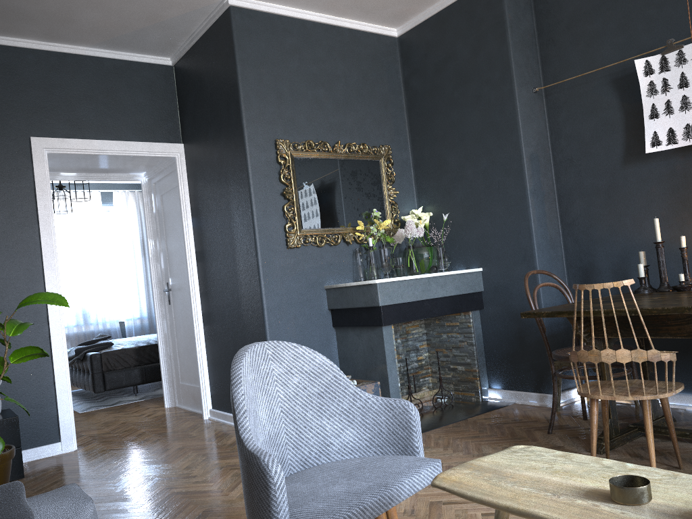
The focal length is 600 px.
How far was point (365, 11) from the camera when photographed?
4530mm

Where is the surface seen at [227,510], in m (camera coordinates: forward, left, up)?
(2.73, 0.54, -1.10)

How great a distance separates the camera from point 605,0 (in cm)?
380

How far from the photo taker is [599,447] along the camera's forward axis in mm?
2929

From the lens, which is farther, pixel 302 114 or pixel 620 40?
pixel 302 114

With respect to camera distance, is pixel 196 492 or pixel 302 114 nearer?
pixel 196 492

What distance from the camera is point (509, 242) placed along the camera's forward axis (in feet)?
13.8

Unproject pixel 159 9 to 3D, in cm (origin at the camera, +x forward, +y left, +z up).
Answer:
(415, 129, 180)

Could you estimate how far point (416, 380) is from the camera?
185 inches

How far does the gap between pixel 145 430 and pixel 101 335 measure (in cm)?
252

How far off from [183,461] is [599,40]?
12.2 ft

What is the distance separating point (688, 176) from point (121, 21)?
386cm

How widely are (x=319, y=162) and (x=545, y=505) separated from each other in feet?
11.8

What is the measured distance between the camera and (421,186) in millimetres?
4865

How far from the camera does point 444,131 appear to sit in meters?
4.61

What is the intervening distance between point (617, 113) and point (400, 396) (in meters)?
2.28

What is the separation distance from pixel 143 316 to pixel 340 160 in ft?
18.9

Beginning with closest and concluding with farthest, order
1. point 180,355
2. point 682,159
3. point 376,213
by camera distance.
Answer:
point 682,159, point 376,213, point 180,355

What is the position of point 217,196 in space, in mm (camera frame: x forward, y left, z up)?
(4506, 968, 542)

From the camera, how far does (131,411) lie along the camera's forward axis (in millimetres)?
5700

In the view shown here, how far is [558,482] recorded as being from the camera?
1117 millimetres

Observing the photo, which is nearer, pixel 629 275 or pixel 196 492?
pixel 196 492

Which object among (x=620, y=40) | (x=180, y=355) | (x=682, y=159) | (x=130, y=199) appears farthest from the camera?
(x=130, y=199)
